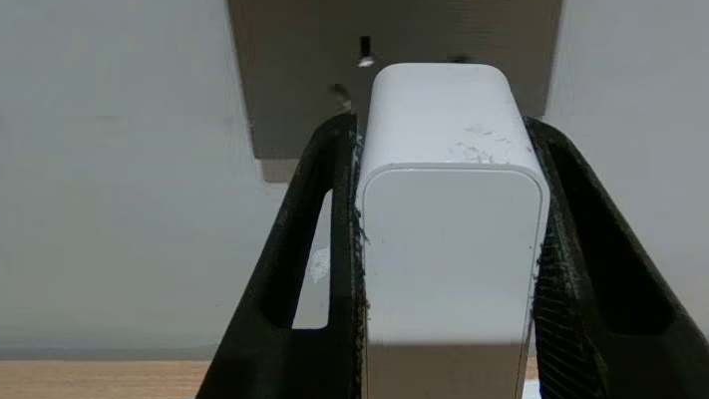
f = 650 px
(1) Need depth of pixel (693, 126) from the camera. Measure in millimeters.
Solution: The camera is 213mm from pixel (693, 126).
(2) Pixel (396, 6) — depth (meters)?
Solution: 0.177m from the camera.
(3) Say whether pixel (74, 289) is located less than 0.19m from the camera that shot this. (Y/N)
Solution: N.
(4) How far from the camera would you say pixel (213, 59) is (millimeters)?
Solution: 198mm.
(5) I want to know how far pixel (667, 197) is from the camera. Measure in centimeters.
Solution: Roughly 23.3cm from the viewpoint.
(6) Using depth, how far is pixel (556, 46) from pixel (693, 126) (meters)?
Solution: ~0.061m
